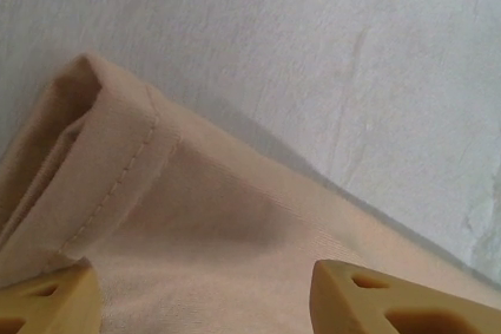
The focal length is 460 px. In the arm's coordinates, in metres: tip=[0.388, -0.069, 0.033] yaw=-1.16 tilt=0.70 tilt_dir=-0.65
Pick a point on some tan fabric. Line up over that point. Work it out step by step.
Tan fabric: pixel (203, 236)
Going straight down, the gripper lands at: (154, 251)
Gap right in the image ≈ 0.013 m
Gap up in the image ≈ 0.001 m
Image right, in the arm's axes = (cos(yaw), sin(yaw)) = (cos(-1.16), sin(-1.16)) = (0.399, -0.917)
Image up, in the arm's axes = (-sin(yaw), cos(yaw)) = (0.917, 0.399)
Move = gap right × image right + gap up × image up = 0.013 × (0.399, -0.917) + 0.001 × (0.917, 0.399) = (0.006, -0.012) m
New position = tip + move = (0.388, -0.069) + (0.006, -0.012) = (0.394, -0.081) m
Distance to move = √(0.006² + (-0.012)²) = 0.013 m
Lined up to begin with (within 0.02 m)? 0.013 < 0.02, so yes
